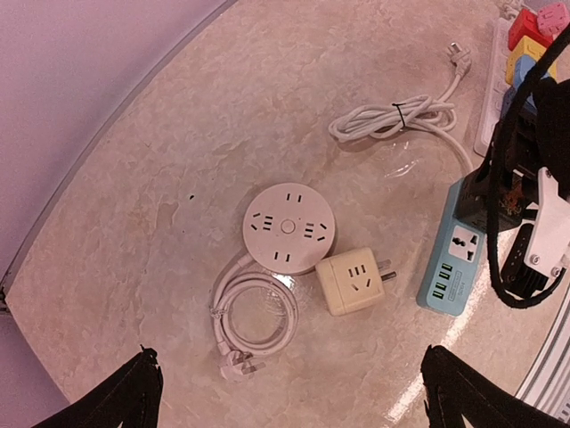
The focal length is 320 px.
**Which way do we move the teal power strip to line it up with the gripper, right or left in the photo?**
left

**Is the gripper located right or left of the beige cube adapter in the camera view?**
left

